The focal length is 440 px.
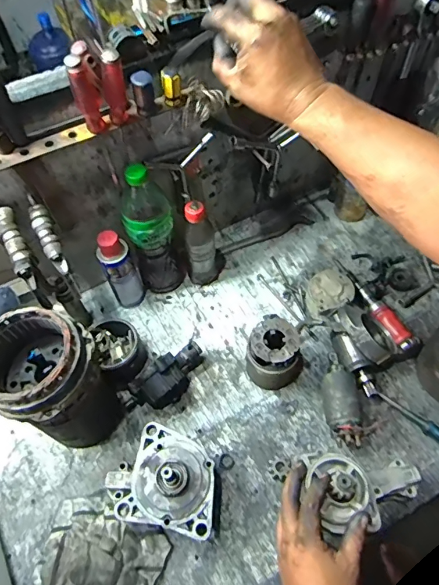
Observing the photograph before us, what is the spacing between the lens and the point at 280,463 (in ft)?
2.086

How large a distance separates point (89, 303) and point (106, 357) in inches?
5.16

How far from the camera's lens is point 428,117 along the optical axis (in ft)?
2.675

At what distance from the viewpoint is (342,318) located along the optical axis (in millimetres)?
689

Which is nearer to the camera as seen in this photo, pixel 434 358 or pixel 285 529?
pixel 285 529

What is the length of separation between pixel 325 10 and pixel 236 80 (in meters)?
0.249

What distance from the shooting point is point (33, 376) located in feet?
1.896

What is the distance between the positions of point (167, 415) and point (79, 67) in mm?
496

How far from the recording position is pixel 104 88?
49.9 cm

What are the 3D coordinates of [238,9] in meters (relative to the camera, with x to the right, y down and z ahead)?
(0.018, -0.279, 0.430)

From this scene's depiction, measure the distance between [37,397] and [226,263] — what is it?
0.453 metres

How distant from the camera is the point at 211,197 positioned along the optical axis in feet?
2.634

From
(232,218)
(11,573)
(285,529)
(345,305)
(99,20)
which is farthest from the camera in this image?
(99,20)

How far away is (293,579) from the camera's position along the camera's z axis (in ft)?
1.610

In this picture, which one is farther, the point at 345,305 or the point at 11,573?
the point at 345,305

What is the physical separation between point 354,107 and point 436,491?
533 millimetres

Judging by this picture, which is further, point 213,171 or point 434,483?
point 213,171

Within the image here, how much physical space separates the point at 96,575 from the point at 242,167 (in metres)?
0.654

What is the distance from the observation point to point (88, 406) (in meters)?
0.633

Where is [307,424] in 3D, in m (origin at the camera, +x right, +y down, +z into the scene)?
(0.138, 0.205, 0.684)

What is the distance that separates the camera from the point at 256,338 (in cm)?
64.1

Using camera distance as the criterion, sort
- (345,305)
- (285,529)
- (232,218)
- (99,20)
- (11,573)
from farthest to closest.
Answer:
(99,20) > (232,218) > (345,305) > (11,573) > (285,529)

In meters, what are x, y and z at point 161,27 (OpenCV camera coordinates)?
(-0.068, -0.311, 0.512)
